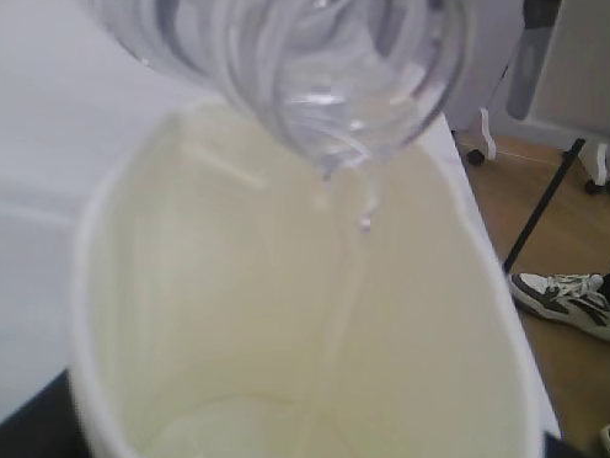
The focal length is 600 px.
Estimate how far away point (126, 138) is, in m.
0.34
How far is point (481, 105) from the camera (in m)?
1.98
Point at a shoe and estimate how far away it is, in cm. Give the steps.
Position in the image: (570, 301)
Opposite edges: (564, 323), (581, 274)
Size in pixels = √((581 − 564)² + (323 − 274)²) = 52 px
Actual size ≈ 13.0 cm
Distance from the camera = focal length × actual size ÷ size in pixels = 600 × 13.0 ÷ 52 = 150.0 cm
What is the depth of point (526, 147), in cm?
215.5
